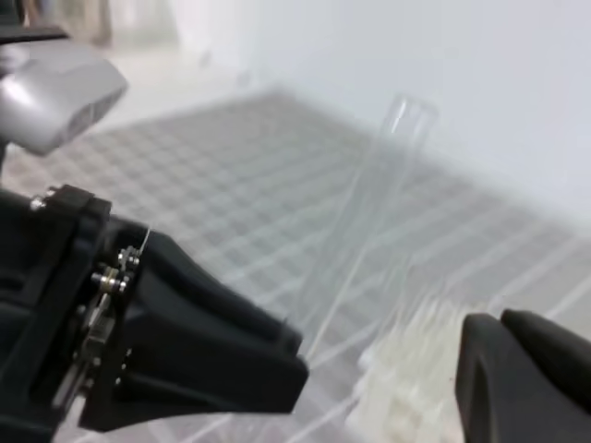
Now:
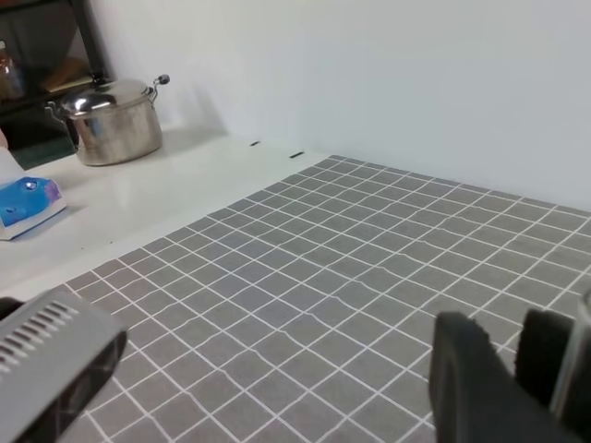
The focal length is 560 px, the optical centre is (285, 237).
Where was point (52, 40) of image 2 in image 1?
out of view
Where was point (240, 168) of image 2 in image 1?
[186, 78]
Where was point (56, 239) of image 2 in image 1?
out of view
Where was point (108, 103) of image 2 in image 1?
out of view
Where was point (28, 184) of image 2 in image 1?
out of view
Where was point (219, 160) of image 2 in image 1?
[166, 66]
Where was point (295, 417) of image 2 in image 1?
hidden
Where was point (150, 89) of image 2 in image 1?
out of view
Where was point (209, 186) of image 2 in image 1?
[151, 89]
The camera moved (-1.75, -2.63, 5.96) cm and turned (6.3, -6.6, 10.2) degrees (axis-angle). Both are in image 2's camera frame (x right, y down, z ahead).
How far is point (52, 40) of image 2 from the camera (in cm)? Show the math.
Same point in image 1: out of view, so can't triangulate
Depth ≈ 173.8 cm
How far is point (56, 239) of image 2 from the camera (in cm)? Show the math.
Same point in image 1: out of view, so can't triangulate
Depth ≈ 88.1 cm
